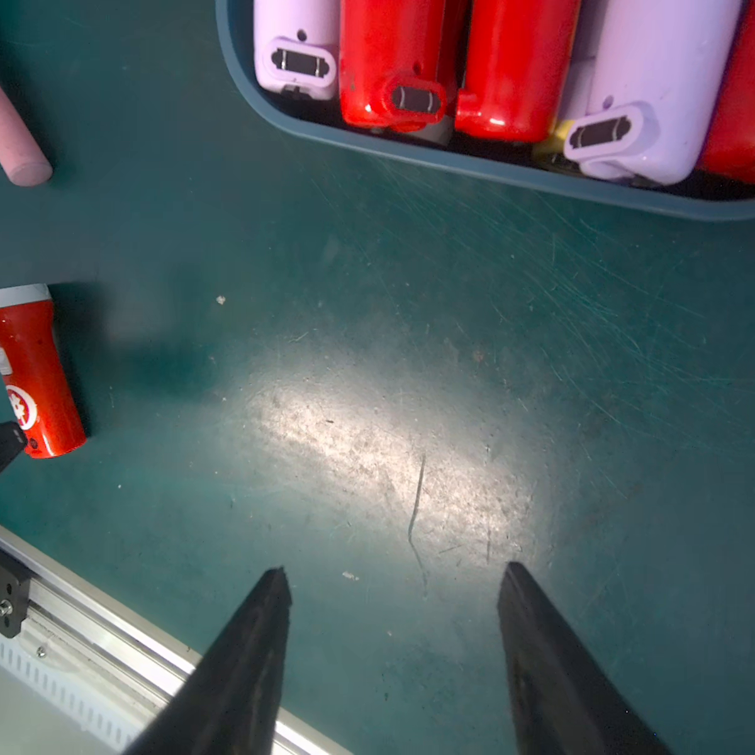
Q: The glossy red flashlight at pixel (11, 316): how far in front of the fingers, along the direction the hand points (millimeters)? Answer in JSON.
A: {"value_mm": 200}
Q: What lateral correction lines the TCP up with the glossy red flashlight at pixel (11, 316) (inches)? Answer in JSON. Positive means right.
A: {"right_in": -9.9}
